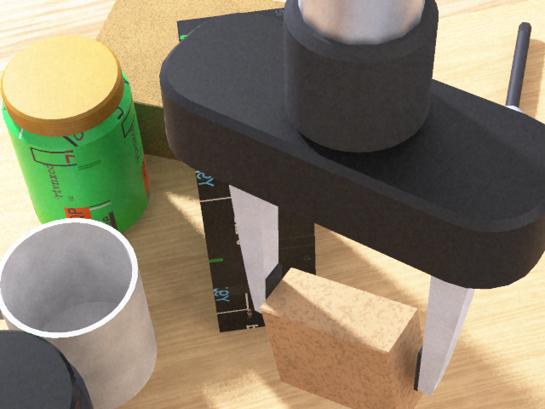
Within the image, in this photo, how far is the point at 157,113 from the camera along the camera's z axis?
0.766 metres

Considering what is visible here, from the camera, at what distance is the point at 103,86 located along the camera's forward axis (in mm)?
682

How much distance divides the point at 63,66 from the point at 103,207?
93 millimetres

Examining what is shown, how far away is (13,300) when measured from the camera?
0.668m

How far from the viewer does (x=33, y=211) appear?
780 mm

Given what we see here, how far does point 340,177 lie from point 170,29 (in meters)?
0.431

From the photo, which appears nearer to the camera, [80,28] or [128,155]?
[128,155]

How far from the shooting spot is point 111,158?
2.310 ft

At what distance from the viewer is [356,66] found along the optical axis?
1.204 feet

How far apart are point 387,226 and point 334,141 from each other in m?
0.035

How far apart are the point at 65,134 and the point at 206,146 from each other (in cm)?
26.8

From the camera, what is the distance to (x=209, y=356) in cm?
70.7

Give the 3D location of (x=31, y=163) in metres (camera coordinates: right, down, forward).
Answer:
(-0.144, -0.025, 0.702)

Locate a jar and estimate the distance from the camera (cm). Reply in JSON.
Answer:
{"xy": [76, 132], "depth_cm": 67.7}

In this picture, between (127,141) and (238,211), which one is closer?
(238,211)

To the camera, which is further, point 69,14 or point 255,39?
point 69,14

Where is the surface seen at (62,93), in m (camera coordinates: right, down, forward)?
(-0.121, -0.064, 0.680)

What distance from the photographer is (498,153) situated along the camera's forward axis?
39.8 centimetres
